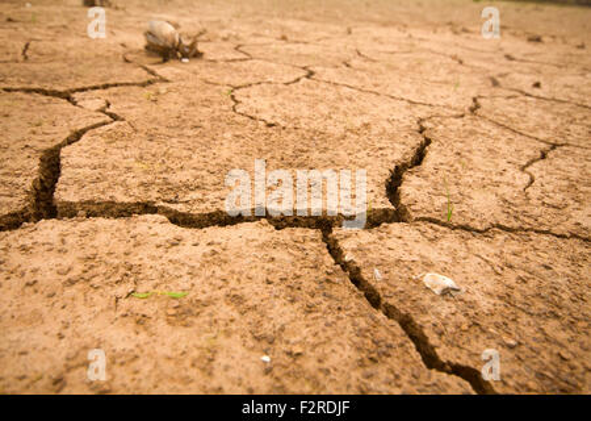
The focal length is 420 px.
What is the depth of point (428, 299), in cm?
37.1
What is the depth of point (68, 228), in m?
0.417
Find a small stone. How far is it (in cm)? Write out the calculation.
Location: (440, 283)
Opposite edges: (423, 278), (460, 290)
Size in pixels = sqrt((460 - 423)^2 + (290 - 278)^2) = 39 px
True size ≈ 3.5 cm
Depth = focal length * true size / size in pixels = 420 * 3.5 / 39 = 37.7 cm
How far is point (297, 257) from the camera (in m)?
0.409
